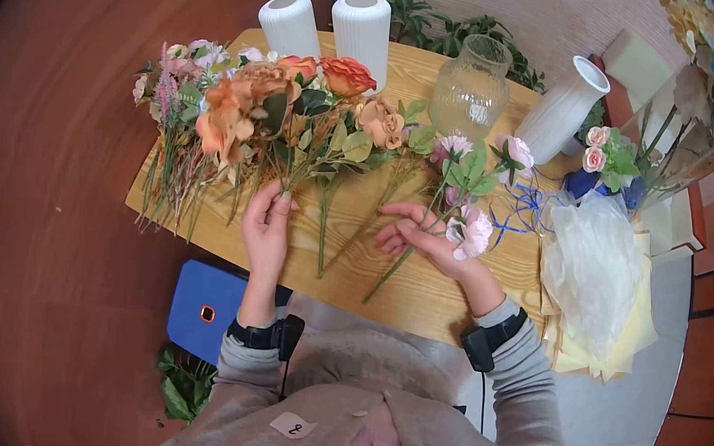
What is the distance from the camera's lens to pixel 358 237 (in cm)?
43.0

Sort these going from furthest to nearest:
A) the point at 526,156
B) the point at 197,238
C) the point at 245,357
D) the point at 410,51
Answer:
the point at 410,51 > the point at 197,238 > the point at 245,357 > the point at 526,156

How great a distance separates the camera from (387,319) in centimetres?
39.5

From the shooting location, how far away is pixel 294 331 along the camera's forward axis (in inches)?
14.72

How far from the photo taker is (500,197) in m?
0.44

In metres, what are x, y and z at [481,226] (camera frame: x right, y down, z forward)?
(0.150, 0.004, 0.312)

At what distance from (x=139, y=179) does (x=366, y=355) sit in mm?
657

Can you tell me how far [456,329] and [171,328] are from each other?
2.665 feet

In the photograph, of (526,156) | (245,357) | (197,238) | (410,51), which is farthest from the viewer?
(410,51)

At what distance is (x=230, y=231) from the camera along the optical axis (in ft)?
1.47

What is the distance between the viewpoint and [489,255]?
41.9 cm

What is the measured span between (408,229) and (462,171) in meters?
0.11

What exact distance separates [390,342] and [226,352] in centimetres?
34.8

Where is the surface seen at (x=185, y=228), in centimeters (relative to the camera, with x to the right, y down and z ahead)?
(-32.9, 0.9, 46.2)

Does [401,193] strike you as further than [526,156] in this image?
Yes

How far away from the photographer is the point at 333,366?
1.490 ft

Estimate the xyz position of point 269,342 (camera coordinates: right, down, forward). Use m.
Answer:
(-0.126, 0.171, 0.360)

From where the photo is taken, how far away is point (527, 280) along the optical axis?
1.323ft

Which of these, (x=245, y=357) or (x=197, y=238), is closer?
(x=245, y=357)

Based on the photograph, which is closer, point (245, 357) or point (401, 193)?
point (245, 357)

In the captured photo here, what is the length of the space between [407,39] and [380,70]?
53.61 inches

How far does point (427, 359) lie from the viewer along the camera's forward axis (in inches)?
20.53

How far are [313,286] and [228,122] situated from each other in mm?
280
